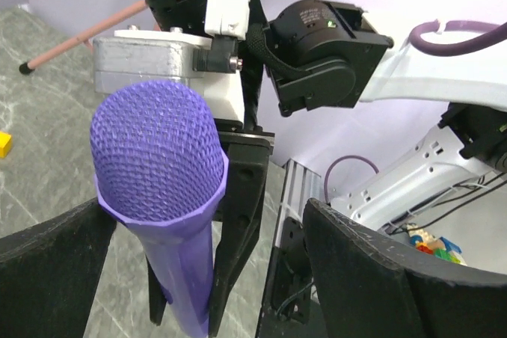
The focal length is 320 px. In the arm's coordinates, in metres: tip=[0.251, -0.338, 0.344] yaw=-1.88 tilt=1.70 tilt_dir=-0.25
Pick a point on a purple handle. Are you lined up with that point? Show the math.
Purple handle: pixel (176, 240)
Spot straight below the gripper: (157, 275)
Offset right in the picture: about -0.014 m, after correcting for the viewing angle (in raw pixels, the point is right of the landing spot)
Offset up in the picture: about -0.028 m, after correcting for the viewing angle (in raw pixels, the point is above the landing spot)
Picture right, in the arm's axes = (cos(yaw), sin(yaw)) = (cos(-1.88), sin(-1.88)) = (-0.304, -0.953)
Picture up, in the arm's axes = (-sin(yaw), cos(yaw)) = (0.953, -0.304)
Move = offset right * picture right + offset up * picture up = -0.014 * (-0.304, -0.953) + (-0.028) * (0.953, -0.304) = (-0.022, 0.022) m
Target = tip + move = (0.251, -0.338) + (-0.022, 0.022) = (0.229, -0.316) m
Distance to move = sqrt((-0.022)^2 + 0.022^2) = 0.031 m
Lined up (within 0.02 m)? 0.031 >= 0.02, so no
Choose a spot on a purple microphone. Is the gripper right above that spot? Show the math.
Purple microphone: pixel (161, 162)
Spot straight below the gripper: (157, 275)
Offset right in the picture: about -0.031 m
Offset up in the picture: about -0.024 m, after correcting for the viewing angle (in raw pixels, the point is above the landing spot)
Picture right, in the arm's axes = (cos(yaw), sin(yaw)) = (cos(-1.88), sin(-1.88)) = (-0.304, -0.953)
Picture up, in the arm's axes = (-sin(yaw), cos(yaw)) = (0.953, -0.304)
Move = offset right * picture right + offset up * picture up = -0.031 * (-0.304, -0.953) + (-0.024) * (0.953, -0.304) = (-0.013, 0.037) m
Target = tip + move = (0.251, -0.338) + (-0.013, 0.037) = (0.238, -0.301) m
Distance to move = sqrt((-0.013)^2 + 0.037^2) = 0.039 m
Lined up (within 0.02 m)? 0.039 >= 0.02, so no
